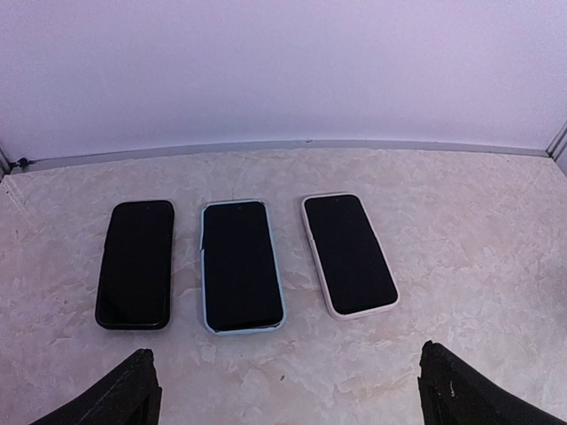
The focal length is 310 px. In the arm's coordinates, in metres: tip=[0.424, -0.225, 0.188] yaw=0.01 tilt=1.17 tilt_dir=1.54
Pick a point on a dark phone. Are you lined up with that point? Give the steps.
Dark phone: pixel (241, 281)
Going straight down, the gripper lands at: (266, 410)
Error right in the image ≈ -0.026 m
Error up in the image ≈ 0.119 m
Image right, in the arm's axes = (cos(yaw), sin(yaw)) = (cos(0.01), sin(0.01)) = (1.000, 0.010)
Image up, in the arm's axes = (-sin(yaw), cos(yaw)) = (-0.010, 1.000)
Move = error right * image right + error up * image up = -0.026 * (1.000, 0.010) + 0.119 * (-0.010, 1.000) = (-0.027, 0.119) m
New position = tip + move = (0.424, -0.225) + (-0.027, 0.119) = (0.397, -0.106) m
Distance to move = sqrt((-0.027)^2 + 0.119^2) = 0.122 m
Lined up (within 0.02 m)? 0.122 >= 0.02, so no
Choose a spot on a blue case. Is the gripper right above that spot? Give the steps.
Blue case: pixel (223, 203)
Going straight down, the gripper lands at: (266, 410)
Error right in the image ≈ -0.054 m
Error up in the image ≈ 0.217 m
Image right, in the arm's axes = (cos(yaw), sin(yaw)) = (cos(0.01), sin(0.01)) = (1.000, 0.010)
Image up, in the arm's axes = (-sin(yaw), cos(yaw)) = (-0.010, 1.000)
Move = error right * image right + error up * image up = -0.054 * (1.000, 0.010) + 0.217 * (-0.010, 1.000) = (-0.056, 0.216) m
New position = tip + move = (0.424, -0.225) + (-0.056, 0.216) = (0.368, -0.009) m
Distance to move = sqrt((-0.056)^2 + 0.216^2) = 0.223 m
Lined up (within 0.02 m)? 0.223 >= 0.02, so no
